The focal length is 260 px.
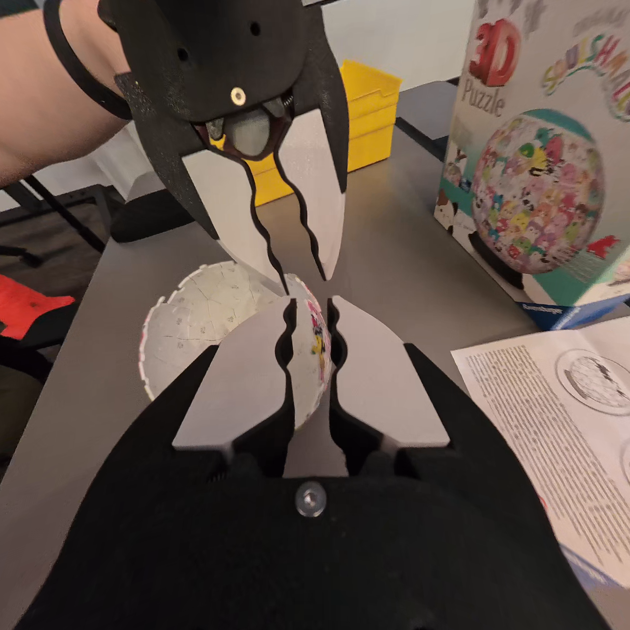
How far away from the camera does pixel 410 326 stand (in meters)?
0.26

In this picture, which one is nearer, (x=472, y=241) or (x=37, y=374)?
(x=472, y=241)

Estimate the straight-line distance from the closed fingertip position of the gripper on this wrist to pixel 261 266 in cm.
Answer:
3.9

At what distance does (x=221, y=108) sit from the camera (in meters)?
0.11

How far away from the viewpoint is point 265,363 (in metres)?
0.09

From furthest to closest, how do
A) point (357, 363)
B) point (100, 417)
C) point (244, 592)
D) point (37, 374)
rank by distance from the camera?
point (37, 374) → point (100, 417) → point (357, 363) → point (244, 592)

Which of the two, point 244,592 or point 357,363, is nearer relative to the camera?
point 244,592

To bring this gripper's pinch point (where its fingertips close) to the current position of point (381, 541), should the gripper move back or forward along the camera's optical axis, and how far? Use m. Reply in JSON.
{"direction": "back", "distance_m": 0.100}

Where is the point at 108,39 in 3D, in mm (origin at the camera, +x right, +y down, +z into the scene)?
(-119, -160, 153)

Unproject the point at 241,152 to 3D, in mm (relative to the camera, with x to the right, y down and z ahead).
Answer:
(-42, -94, 152)

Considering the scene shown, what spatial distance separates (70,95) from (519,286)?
387 millimetres

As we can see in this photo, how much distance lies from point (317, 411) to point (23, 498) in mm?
265

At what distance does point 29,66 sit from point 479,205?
1.207 ft

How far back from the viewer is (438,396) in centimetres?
7.5

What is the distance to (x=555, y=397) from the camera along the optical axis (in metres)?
0.20

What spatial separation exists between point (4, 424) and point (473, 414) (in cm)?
54.5

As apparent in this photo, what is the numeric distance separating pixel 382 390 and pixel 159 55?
14.8 centimetres

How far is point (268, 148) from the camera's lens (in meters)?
0.16

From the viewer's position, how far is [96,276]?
0.41 m

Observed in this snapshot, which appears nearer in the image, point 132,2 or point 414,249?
point 132,2

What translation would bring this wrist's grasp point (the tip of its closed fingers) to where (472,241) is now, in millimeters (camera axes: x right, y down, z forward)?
(169, -72, 136)

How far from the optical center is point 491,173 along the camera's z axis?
0.23 meters

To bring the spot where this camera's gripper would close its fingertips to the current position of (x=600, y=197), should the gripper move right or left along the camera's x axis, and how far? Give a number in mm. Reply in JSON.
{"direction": "right", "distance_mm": 171}

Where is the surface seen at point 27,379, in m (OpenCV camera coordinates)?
(-0.449, 0.101, 0.413)

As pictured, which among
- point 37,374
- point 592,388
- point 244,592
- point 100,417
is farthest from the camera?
point 37,374

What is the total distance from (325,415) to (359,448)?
0.517 ft

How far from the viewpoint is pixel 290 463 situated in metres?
0.20
